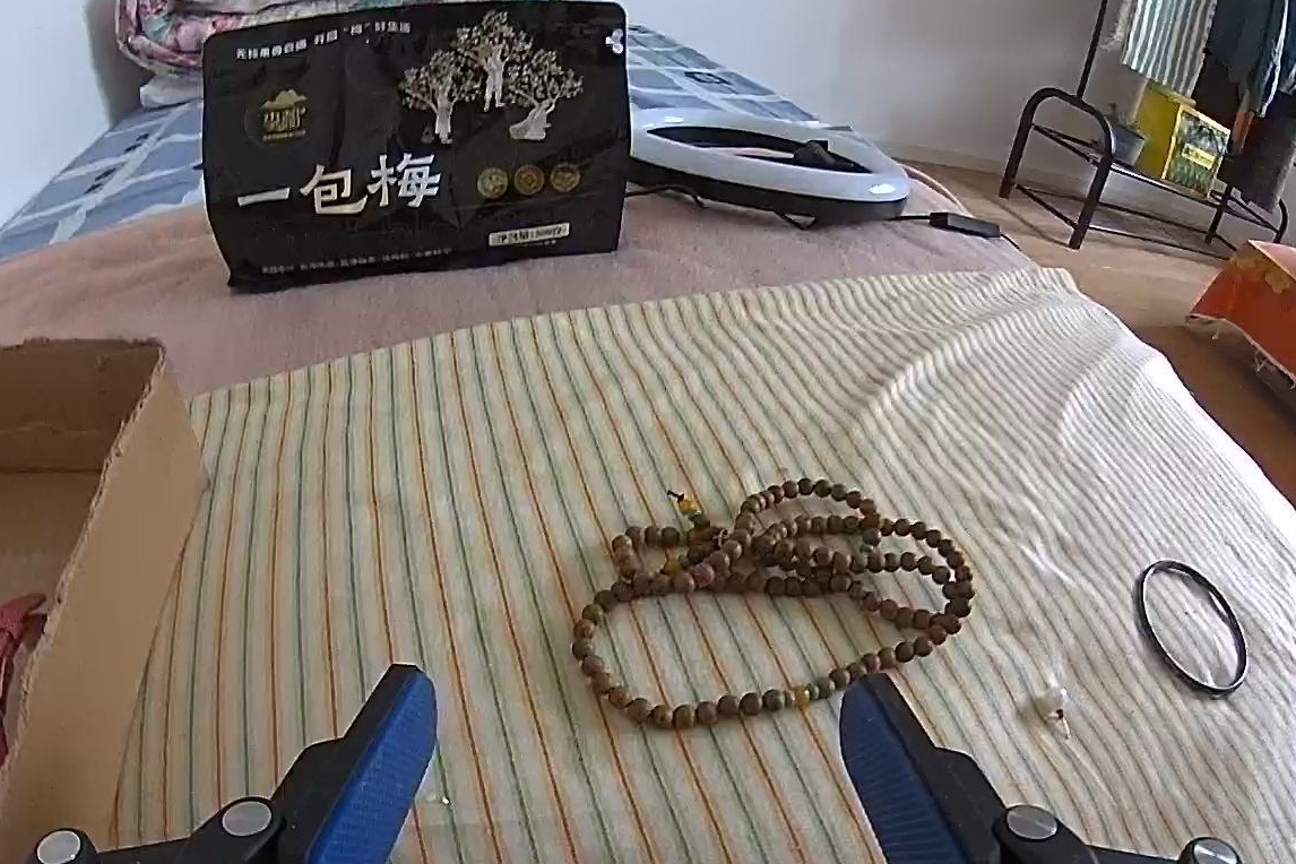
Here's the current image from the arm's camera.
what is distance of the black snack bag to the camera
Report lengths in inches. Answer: Approximately 12.8 inches
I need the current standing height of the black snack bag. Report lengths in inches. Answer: Approximately 5.2 inches
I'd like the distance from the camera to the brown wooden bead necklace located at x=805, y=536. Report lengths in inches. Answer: Approximately 9.5 inches
